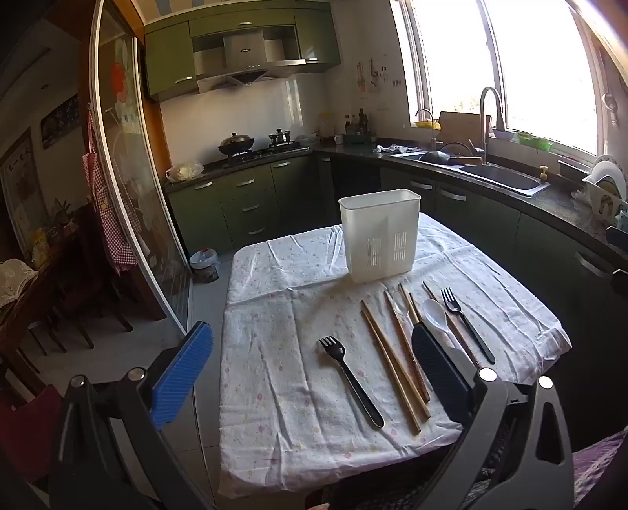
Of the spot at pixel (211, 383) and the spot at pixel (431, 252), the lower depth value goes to the spot at pixel (431, 252).
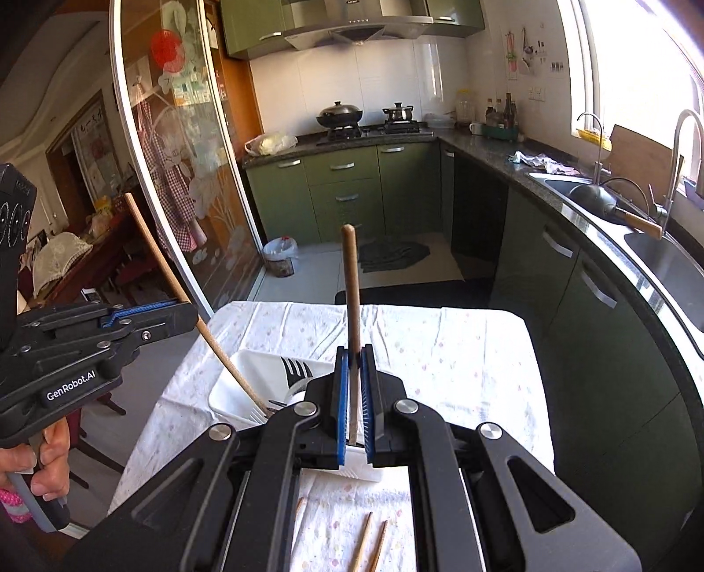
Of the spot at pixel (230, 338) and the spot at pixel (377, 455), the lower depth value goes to the spot at pixel (377, 455).
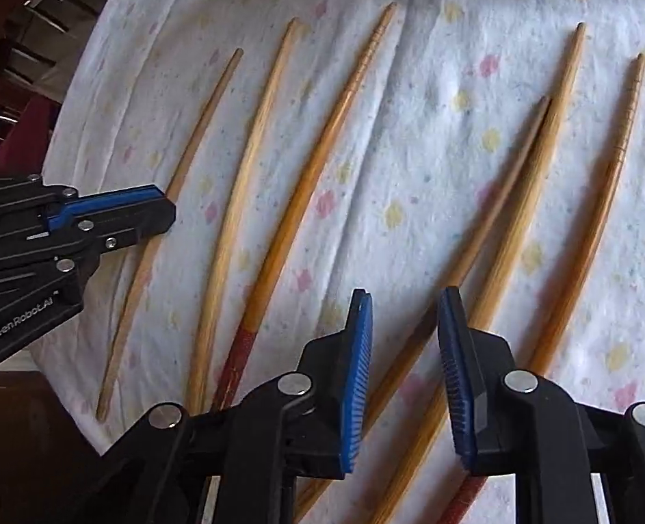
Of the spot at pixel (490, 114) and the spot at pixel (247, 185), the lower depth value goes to the spot at pixel (490, 114).
